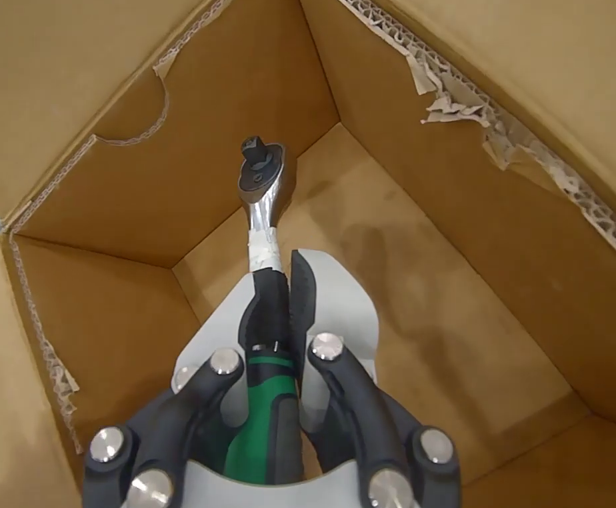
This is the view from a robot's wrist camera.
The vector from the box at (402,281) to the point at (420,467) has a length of 0.201 m.
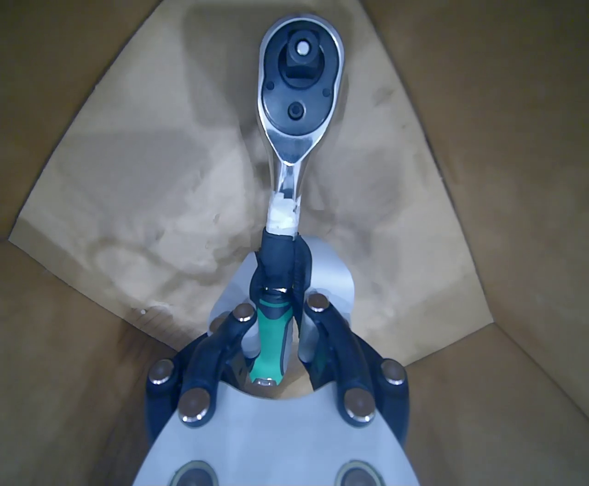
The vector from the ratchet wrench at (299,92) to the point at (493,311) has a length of 0.219 m.
